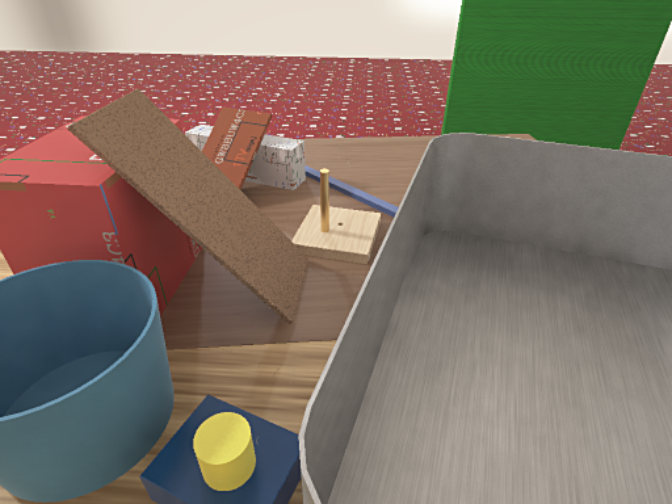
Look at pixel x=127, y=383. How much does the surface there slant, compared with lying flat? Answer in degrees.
85°
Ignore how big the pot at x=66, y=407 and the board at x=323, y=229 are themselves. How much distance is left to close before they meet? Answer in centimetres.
14.2cm
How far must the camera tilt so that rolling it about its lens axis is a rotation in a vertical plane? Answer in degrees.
35°
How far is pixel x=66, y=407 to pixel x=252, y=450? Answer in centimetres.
7.7cm
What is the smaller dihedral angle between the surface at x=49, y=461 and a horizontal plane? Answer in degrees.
85°
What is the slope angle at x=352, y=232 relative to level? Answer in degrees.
0°
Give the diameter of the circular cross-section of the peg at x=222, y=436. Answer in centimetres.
2.4cm
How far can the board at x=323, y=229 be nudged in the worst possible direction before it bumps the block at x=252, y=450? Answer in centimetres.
16.3cm
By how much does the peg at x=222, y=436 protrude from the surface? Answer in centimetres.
2.2cm
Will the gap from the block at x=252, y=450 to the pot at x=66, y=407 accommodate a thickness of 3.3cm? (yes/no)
No
